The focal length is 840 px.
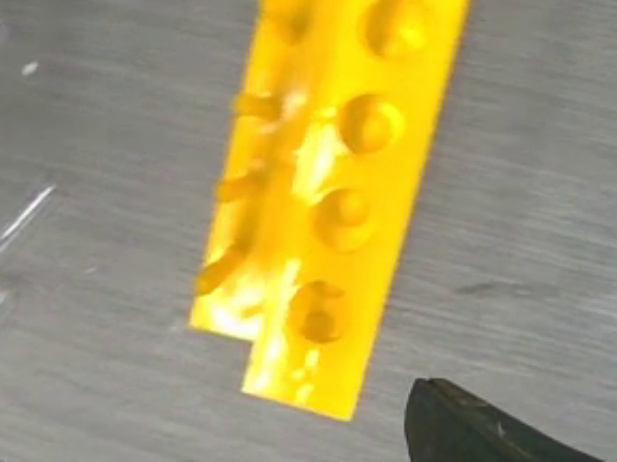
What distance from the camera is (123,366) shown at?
1.272 feet

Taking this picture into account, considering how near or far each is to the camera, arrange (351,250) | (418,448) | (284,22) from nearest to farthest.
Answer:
(418,448), (351,250), (284,22)

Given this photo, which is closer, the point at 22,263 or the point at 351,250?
the point at 351,250

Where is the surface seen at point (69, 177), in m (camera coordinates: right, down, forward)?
(-0.110, -0.025, 0.380)

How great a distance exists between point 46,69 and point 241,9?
93 mm

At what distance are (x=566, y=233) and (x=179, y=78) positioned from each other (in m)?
0.18

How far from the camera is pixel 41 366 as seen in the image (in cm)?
39.0

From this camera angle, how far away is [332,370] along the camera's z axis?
28.9cm

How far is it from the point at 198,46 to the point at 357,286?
0.482ft

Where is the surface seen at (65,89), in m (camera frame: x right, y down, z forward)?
(-0.111, -0.065, 0.377)

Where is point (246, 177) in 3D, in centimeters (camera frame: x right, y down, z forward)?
(-2.8, -2.3, 36.5)

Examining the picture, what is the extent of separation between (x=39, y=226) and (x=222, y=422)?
12.6 centimetres

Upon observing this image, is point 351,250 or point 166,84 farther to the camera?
point 166,84

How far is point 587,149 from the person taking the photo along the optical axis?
1.209 ft

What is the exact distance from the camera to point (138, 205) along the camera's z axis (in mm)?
380

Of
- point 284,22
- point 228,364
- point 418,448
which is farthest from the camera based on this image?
point 228,364

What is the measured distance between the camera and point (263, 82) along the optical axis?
36.3 centimetres

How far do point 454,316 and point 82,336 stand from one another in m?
0.17

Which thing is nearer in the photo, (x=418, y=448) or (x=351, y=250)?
(x=418, y=448)

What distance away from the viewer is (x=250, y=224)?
0.36 meters

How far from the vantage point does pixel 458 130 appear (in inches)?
14.57

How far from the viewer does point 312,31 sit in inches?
13.11
